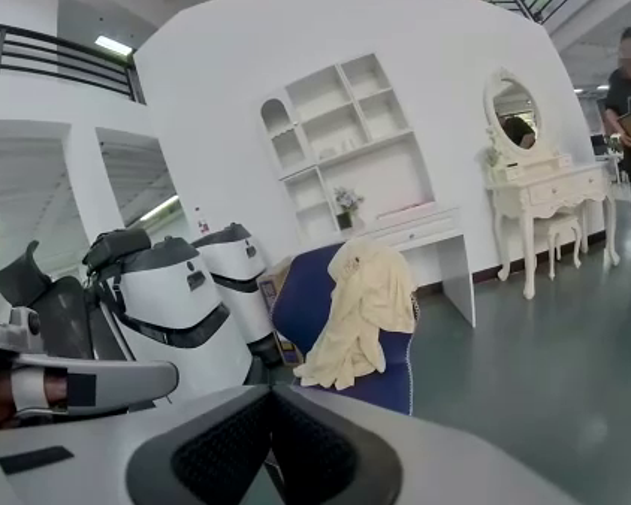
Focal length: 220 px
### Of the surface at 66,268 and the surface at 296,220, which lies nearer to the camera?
The surface at 296,220.

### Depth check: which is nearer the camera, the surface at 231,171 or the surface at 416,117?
The surface at 416,117.

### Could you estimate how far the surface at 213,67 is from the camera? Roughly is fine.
1.6 metres.

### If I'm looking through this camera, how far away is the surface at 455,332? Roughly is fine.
1.3 metres.

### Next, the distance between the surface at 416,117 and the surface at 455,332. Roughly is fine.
1.5 metres.

